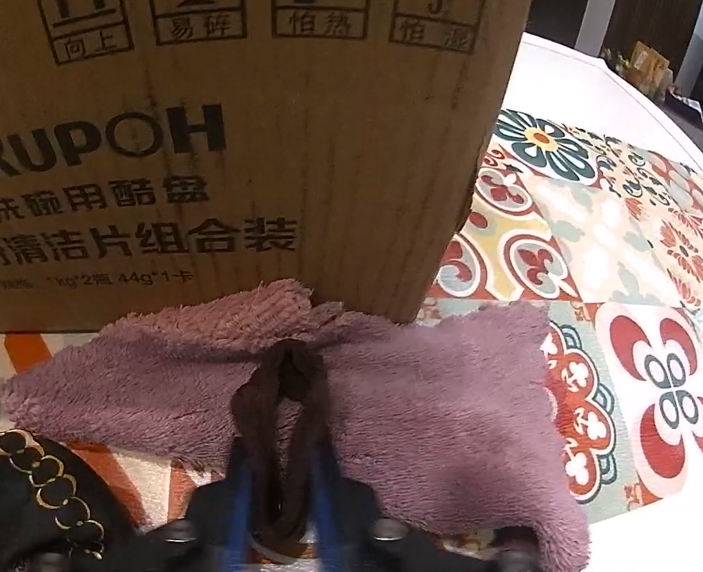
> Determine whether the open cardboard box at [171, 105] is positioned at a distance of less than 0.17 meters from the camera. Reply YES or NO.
YES
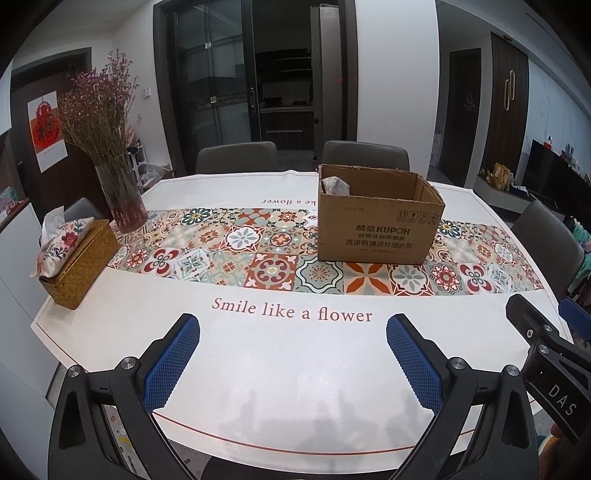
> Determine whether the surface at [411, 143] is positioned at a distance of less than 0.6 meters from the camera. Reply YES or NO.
NO
